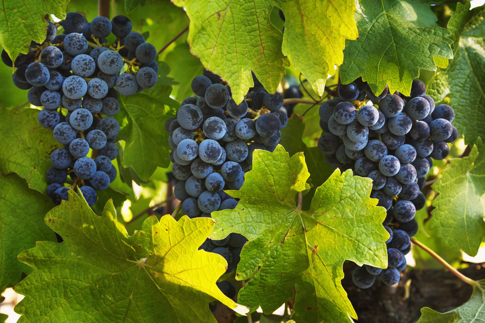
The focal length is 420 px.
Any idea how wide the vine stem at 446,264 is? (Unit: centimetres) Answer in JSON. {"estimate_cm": 0.3}
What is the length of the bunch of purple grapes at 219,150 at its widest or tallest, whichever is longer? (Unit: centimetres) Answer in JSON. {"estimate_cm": 13.8}
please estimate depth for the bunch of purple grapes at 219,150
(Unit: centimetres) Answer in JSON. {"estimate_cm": 25.0}
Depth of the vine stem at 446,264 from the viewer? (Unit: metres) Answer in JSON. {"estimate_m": 0.302}
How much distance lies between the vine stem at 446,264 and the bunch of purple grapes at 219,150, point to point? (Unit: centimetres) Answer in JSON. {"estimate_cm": 18.8}
